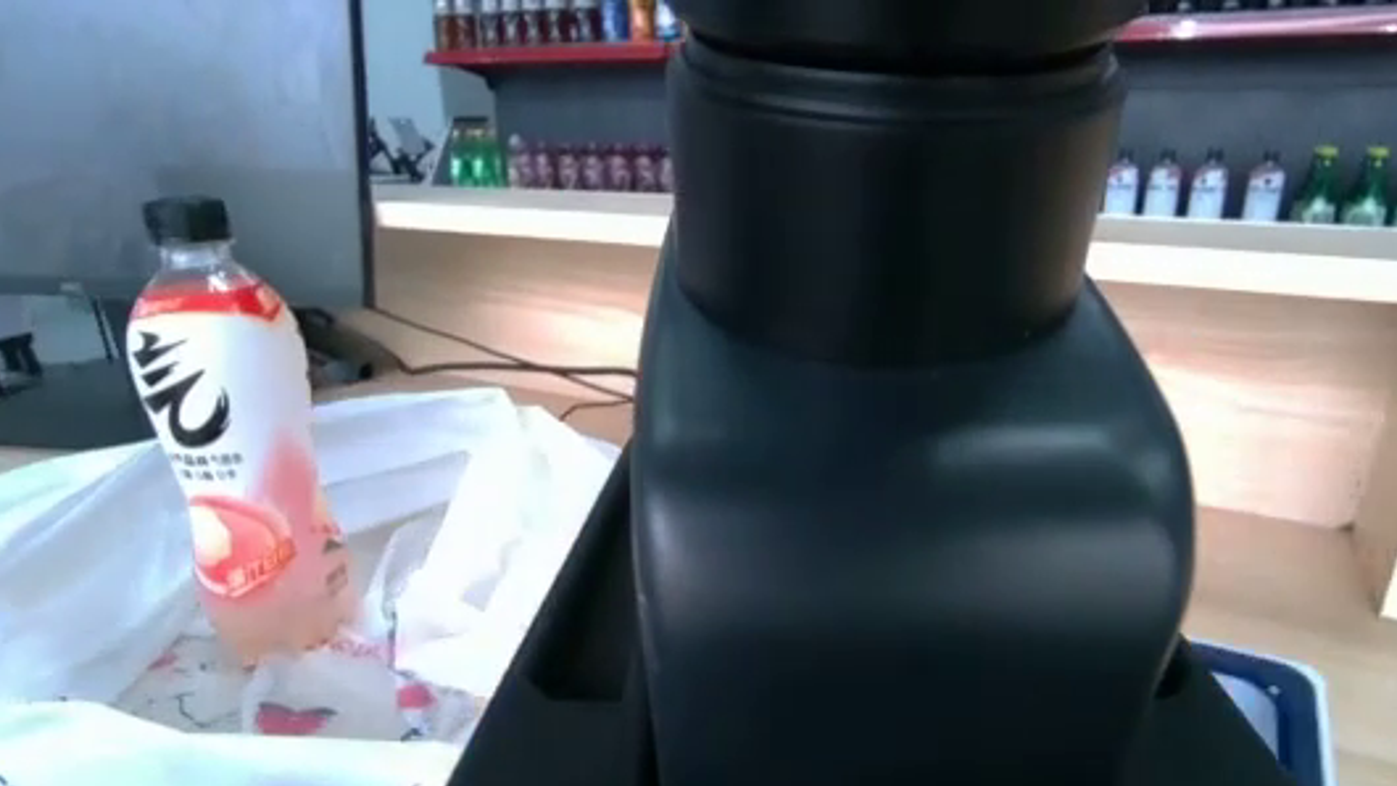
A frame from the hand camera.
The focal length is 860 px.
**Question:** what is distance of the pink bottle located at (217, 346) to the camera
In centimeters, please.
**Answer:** Looks like 32.4 centimeters.

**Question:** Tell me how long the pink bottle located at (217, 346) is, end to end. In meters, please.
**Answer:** Probably 0.192 meters.

